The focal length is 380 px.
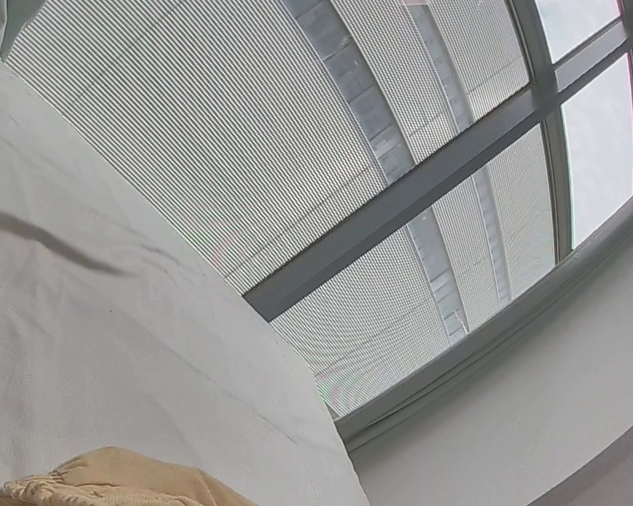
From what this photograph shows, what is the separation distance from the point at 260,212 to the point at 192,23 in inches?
26.61

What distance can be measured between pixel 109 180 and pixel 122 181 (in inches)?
4.86

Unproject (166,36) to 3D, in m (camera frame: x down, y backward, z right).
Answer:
(-0.642, -1.002, -0.380)

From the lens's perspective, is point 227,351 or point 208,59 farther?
point 208,59

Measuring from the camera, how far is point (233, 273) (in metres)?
1.501

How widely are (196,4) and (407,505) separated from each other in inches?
90.18

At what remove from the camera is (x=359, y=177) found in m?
1.570

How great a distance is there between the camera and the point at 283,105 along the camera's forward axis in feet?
4.215

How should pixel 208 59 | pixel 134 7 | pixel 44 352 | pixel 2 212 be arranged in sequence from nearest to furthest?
pixel 44 352 < pixel 2 212 < pixel 134 7 < pixel 208 59

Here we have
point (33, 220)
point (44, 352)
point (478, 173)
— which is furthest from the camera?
point (478, 173)

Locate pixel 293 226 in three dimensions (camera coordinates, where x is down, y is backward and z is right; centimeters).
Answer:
(-10.3, -153.4, -8.5)

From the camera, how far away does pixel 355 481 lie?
46.25 inches

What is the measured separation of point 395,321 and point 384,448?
735mm

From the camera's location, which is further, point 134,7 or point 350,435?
point 350,435

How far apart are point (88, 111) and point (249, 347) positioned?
0.831 metres

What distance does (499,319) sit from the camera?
210.3 cm

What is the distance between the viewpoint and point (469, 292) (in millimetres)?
2038

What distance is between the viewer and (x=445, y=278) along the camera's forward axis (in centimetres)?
190.7

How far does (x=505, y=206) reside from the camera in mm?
1880

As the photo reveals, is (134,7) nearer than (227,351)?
No

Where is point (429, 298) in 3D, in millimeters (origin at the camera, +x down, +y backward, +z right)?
(205, -1926, 554)

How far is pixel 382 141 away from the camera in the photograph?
1.543 m

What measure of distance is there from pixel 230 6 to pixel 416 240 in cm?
113.9
